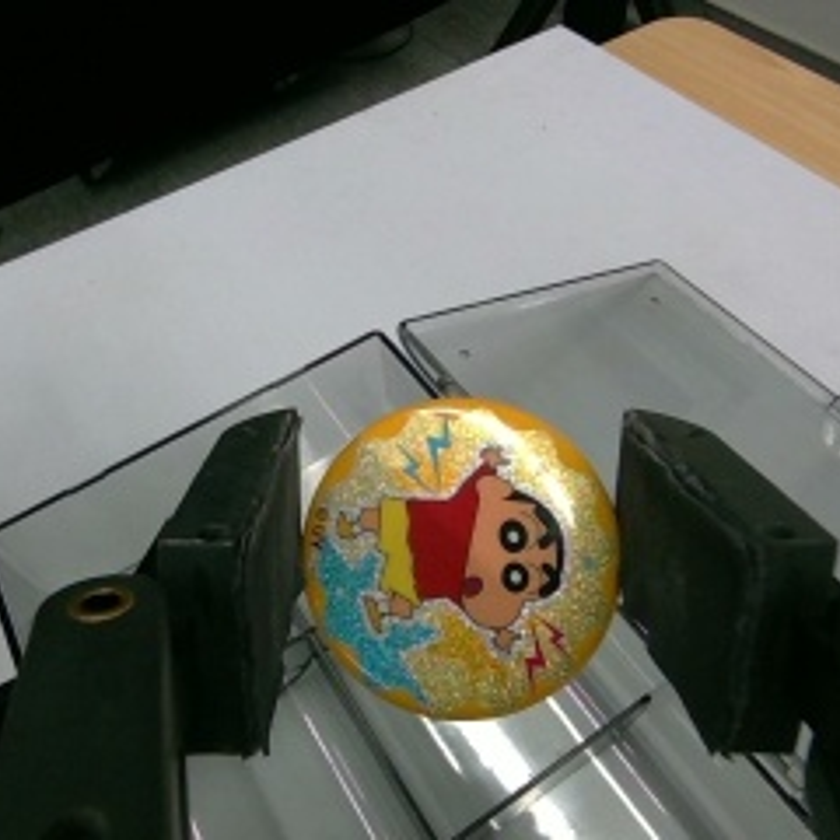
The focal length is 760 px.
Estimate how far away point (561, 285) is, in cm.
27.9
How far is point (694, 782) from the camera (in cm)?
18.1
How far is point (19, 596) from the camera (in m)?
0.193
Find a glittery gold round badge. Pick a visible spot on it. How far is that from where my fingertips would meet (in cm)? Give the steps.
Where the fingertips would meet: pixel (454, 463), depth ≈ 11.2 cm
Glittery gold round badge: pixel (460, 533), depth ≈ 8.5 cm
Forward = object depth − fingertip depth = 8.5 − 11.2 = -2.7 cm
Right of the fingertips ≈ -0.1 cm
Down from the fingertips ≈ 0.6 cm
Straight-line distance = √(forward² + right² + down²) = √((-2.7)² + (-0.1)² + 0.6²) = 2.8 cm
